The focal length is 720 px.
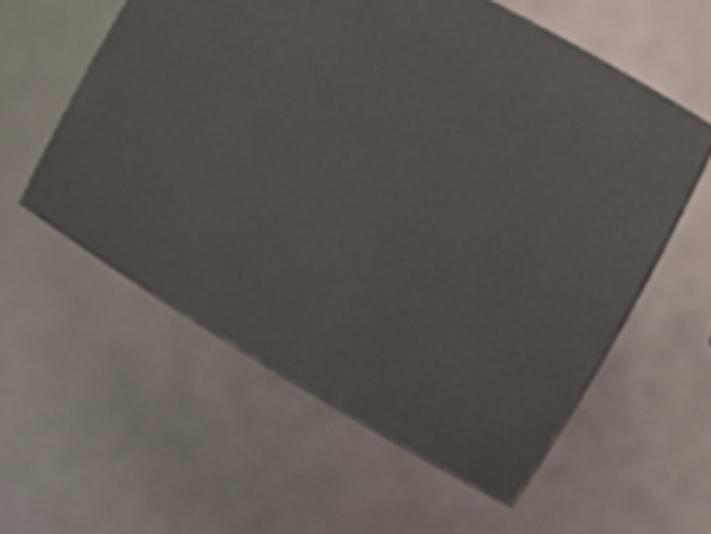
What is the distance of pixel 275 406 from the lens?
12.4 cm

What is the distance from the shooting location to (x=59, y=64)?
129 millimetres

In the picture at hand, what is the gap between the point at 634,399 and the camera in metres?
0.115

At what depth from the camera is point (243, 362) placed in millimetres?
125

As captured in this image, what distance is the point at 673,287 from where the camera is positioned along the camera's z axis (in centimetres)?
11.4

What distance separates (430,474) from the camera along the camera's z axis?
4.74 inches

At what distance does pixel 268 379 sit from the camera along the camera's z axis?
124 mm

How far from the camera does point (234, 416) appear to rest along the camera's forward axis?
12.5cm

